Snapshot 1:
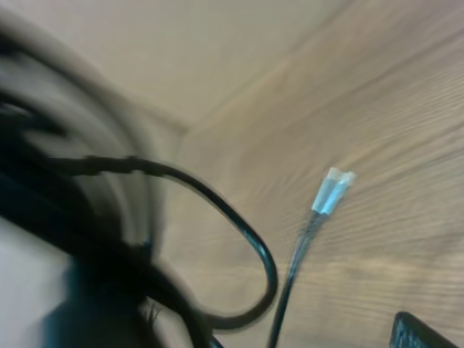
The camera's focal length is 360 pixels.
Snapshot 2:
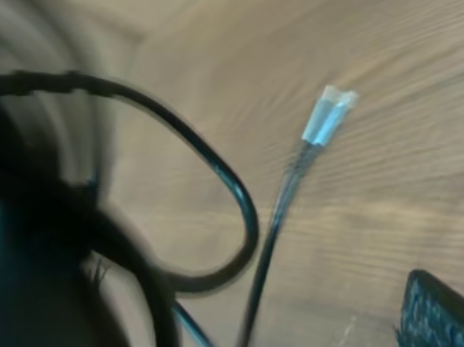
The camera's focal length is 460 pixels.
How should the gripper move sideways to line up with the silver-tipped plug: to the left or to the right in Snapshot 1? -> Right
